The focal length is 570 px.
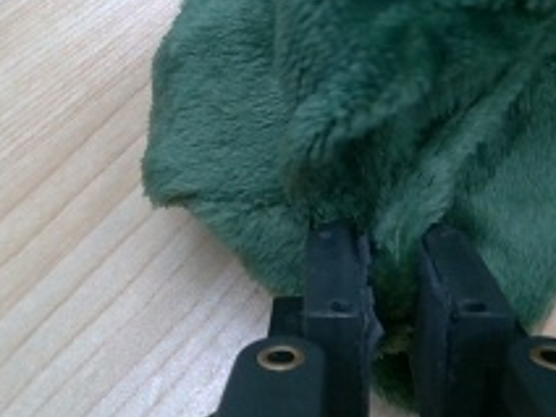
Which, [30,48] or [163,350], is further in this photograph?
[30,48]

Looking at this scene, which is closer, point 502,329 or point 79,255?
point 502,329

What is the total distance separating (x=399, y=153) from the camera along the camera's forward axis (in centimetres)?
9.5

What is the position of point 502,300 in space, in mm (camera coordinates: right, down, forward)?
(31, 13, 75)

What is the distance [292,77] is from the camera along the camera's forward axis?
9.8 centimetres

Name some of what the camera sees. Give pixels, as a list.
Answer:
- green cloth (449, 90)

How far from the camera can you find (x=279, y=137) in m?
0.103

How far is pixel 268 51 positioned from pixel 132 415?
86 millimetres

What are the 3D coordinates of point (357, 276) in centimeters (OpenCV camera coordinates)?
(1.2, 1.0, 8.4)

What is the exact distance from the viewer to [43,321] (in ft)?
0.464

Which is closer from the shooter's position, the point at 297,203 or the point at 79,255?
the point at 297,203

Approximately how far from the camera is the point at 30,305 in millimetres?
144

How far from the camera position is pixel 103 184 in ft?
0.516

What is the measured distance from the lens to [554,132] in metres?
0.108

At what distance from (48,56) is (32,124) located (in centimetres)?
2.4

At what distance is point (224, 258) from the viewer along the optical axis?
14.5 cm

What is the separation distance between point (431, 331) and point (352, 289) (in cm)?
1.4

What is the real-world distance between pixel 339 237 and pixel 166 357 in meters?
0.063
